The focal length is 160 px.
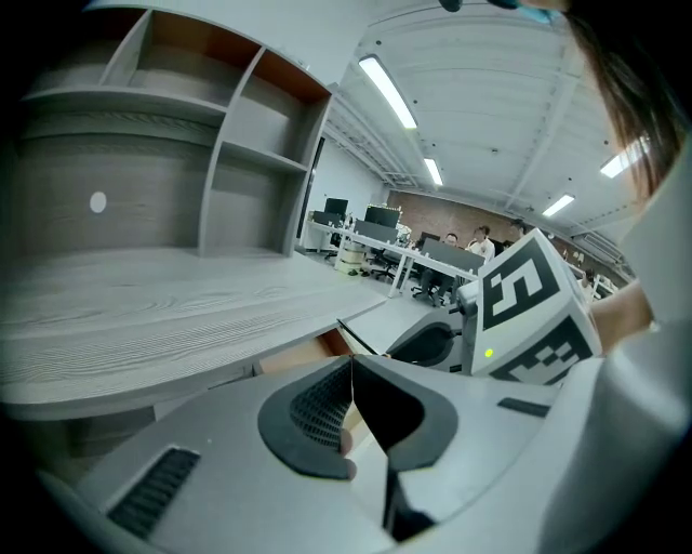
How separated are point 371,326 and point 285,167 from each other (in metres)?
1.532

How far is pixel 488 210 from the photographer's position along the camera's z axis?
11.038 feet

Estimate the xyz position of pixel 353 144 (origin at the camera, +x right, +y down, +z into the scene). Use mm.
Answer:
(130, -2946, 3082)

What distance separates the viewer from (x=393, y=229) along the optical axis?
2.339 meters

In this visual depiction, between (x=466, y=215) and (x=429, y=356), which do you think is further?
(x=466, y=215)

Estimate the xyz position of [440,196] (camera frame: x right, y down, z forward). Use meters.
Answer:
(2.650, -2.257, 4.006)

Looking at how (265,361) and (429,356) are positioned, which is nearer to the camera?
(429,356)

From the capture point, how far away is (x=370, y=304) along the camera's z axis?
332mm

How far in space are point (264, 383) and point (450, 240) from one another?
283.3 cm

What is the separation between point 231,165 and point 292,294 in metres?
0.433

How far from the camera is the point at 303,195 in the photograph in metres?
0.463

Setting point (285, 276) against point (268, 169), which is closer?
point (285, 276)

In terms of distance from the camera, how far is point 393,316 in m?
1.934

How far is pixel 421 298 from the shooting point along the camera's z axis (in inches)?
110.83

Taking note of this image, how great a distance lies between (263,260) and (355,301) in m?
0.273

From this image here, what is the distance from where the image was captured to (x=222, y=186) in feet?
1.207

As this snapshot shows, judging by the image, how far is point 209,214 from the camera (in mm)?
370
